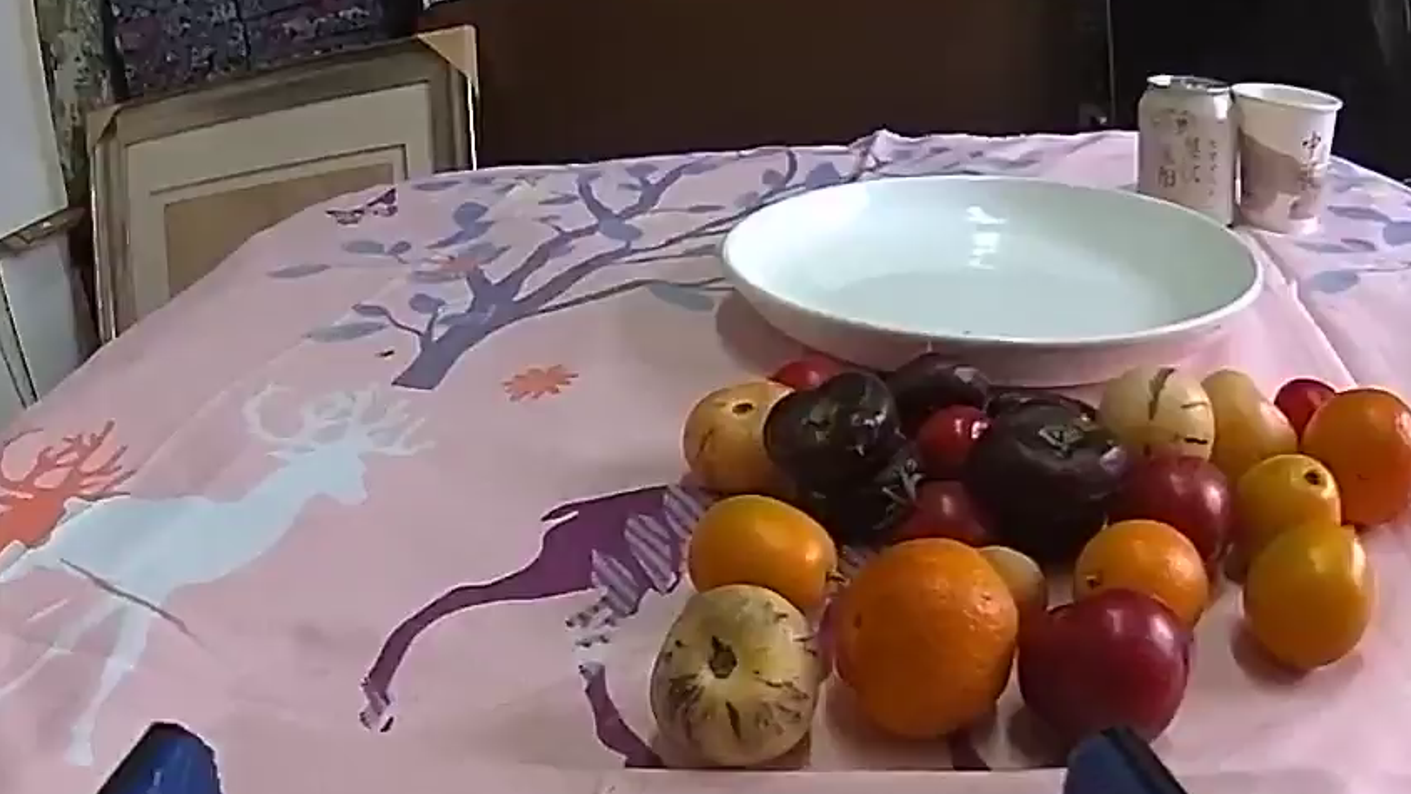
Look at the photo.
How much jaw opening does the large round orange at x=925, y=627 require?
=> Approximately 42 millimeters.
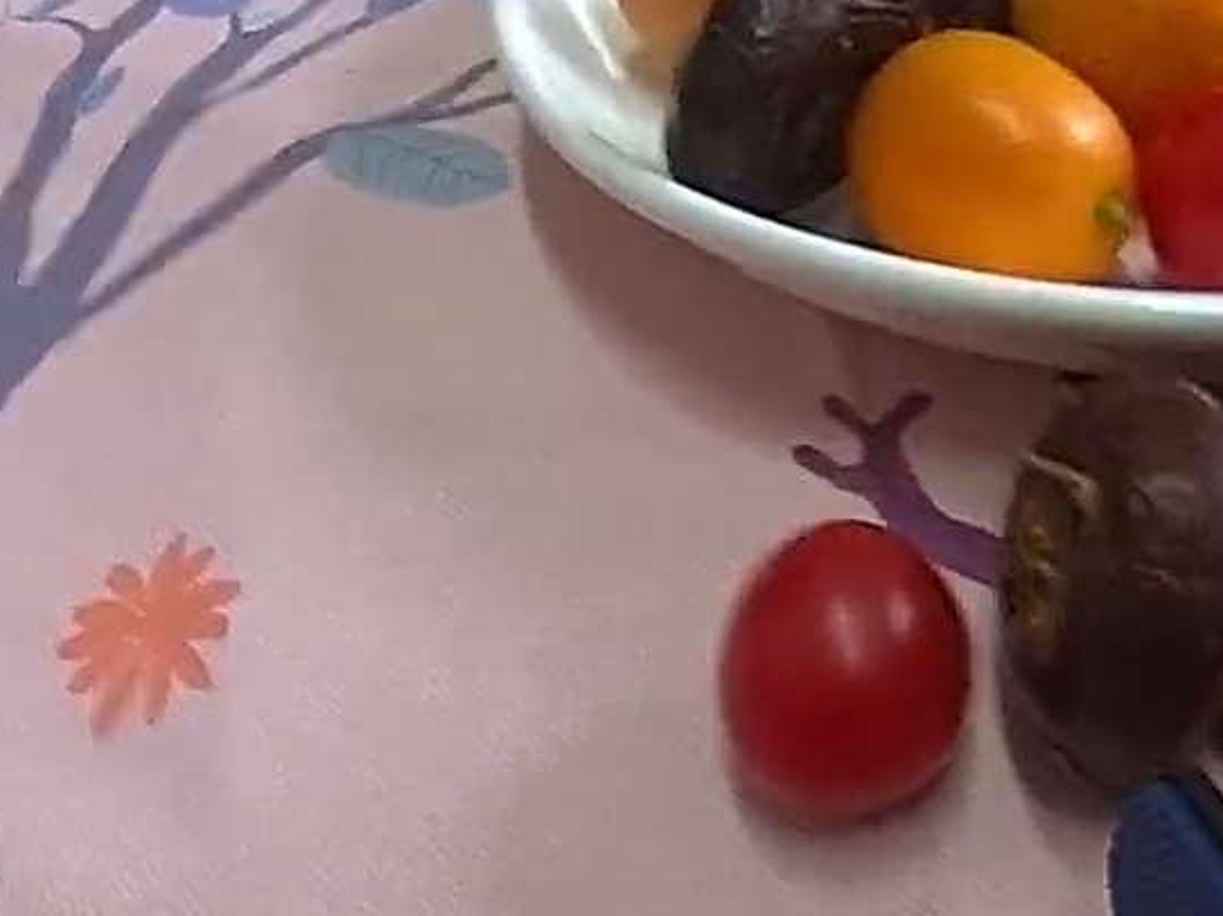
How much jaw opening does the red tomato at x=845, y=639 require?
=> Approximately 27 millimeters.
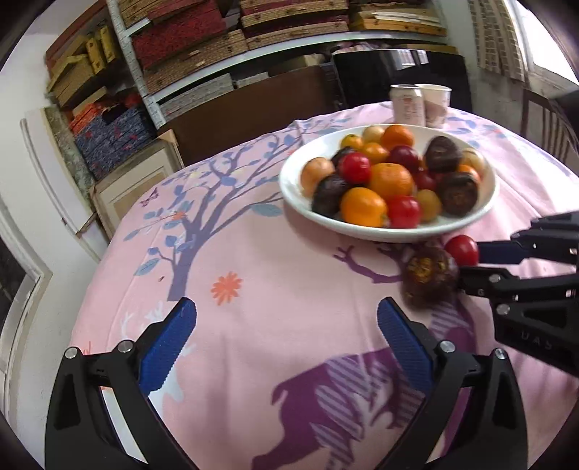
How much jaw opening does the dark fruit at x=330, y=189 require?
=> Approximately 22 millimeters.
